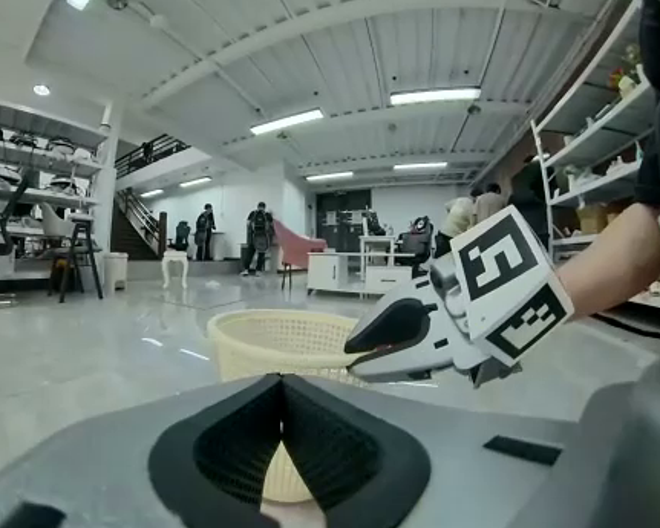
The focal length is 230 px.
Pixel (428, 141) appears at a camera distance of 4.8 meters.
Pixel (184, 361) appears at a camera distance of 0.7 meters.
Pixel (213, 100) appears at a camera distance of 2.9 meters.
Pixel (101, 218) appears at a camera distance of 1.9 meters.
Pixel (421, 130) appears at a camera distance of 4.3 meters.
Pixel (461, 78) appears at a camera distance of 2.7 meters.
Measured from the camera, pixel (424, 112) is 3.4 meters away.
